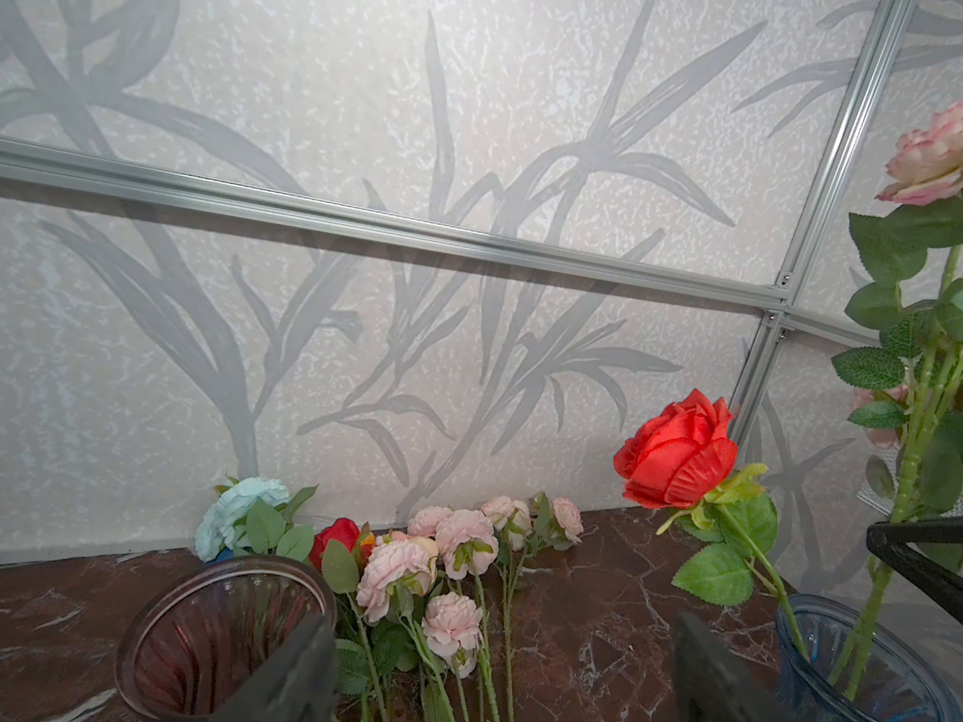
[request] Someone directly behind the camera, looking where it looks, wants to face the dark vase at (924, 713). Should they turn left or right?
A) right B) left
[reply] A)
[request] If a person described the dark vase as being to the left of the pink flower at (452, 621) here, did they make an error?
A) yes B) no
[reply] A)
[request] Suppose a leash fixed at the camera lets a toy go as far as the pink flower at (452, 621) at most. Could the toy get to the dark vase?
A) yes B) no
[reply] A)
